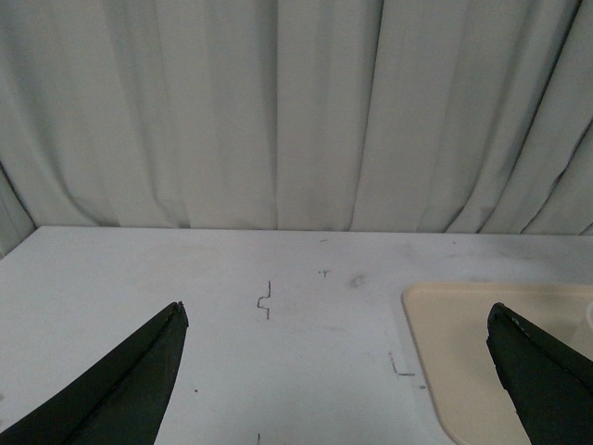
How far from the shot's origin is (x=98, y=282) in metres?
0.500

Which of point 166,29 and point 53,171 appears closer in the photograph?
point 166,29

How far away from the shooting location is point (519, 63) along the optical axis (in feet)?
1.446

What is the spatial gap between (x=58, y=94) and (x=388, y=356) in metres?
0.520

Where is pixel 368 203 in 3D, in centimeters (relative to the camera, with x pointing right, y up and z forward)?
(11.0, 3.7, 56.6)

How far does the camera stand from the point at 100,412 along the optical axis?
6.4cm

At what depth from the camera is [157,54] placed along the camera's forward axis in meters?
0.447

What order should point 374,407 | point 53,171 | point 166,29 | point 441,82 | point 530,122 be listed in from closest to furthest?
1. point 374,407
2. point 166,29
3. point 441,82
4. point 530,122
5. point 53,171

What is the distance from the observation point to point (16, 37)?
17.13 inches

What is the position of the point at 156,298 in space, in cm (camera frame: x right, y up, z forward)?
(-18.1, -9.0, 47.6)

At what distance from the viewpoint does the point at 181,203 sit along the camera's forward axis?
579 mm

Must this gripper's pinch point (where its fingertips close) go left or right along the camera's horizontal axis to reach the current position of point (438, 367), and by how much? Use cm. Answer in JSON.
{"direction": "right", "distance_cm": 14.1}

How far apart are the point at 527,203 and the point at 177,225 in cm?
55.4

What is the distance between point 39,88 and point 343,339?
49.4 cm

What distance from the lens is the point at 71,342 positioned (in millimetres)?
412

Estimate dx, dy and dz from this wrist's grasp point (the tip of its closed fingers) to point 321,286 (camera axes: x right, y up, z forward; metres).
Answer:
(0.026, -0.057, 0.397)

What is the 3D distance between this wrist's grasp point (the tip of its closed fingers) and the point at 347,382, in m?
0.306

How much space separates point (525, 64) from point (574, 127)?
0.119 metres

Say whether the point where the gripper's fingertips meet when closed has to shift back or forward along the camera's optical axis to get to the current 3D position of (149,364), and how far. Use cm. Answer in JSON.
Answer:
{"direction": "back", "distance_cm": 2.2}

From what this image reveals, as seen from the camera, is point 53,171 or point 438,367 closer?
point 438,367

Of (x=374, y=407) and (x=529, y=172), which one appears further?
(x=529, y=172)

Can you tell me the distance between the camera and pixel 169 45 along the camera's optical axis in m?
0.429

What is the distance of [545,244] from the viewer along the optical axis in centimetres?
59.3

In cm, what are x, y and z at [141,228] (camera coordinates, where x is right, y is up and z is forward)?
(-25.9, -0.1, 61.8)

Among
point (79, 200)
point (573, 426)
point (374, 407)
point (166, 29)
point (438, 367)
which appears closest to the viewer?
point (573, 426)

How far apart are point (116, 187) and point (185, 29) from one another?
0.259 meters

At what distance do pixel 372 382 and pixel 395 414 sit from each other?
0.038m
